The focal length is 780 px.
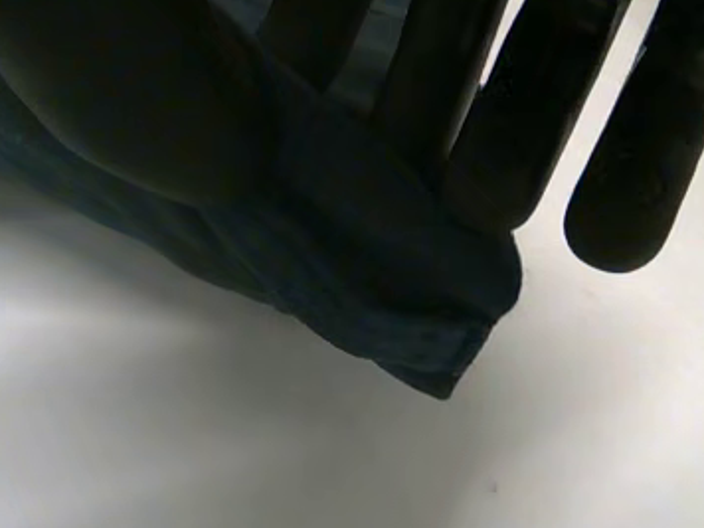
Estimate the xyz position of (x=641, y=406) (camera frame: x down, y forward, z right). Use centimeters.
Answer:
(4.1, 22.2, 8.3)

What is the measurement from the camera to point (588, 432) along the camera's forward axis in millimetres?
206

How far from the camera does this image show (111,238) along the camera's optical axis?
188 mm

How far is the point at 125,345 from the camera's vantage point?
169mm

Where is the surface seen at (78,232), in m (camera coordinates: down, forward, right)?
(-0.008, 0.186, -0.065)

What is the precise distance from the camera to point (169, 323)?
0.580ft

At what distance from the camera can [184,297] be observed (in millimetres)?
183

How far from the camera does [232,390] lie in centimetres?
17.1

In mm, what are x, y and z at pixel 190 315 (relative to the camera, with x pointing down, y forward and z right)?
(12, 181, -37)

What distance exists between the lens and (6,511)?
13.9 cm

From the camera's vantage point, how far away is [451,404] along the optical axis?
194 mm

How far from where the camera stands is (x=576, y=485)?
7.51 inches
